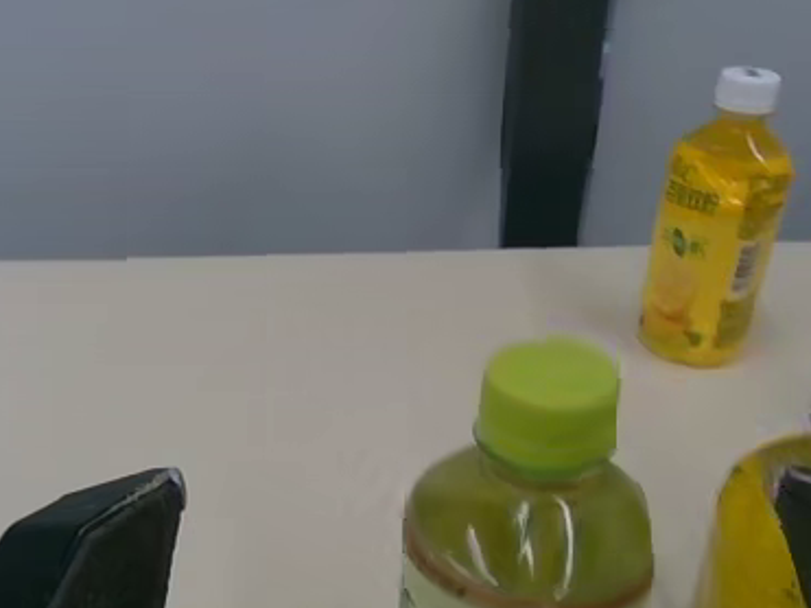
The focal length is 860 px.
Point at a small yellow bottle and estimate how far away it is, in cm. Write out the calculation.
Location: (711, 217)
Endpoints: (685, 365), (754, 69)
Apparent size = sqrt((754 - 685)^2 + (365 - 69)^2) = 304 px
Physical size: about 15.9 cm
Depth = focal length * physical size / apparent size = 860 * 15.9 / 304 = 45.0 cm
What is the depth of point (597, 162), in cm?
77.3
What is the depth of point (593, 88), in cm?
71.2
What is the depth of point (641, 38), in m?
0.718
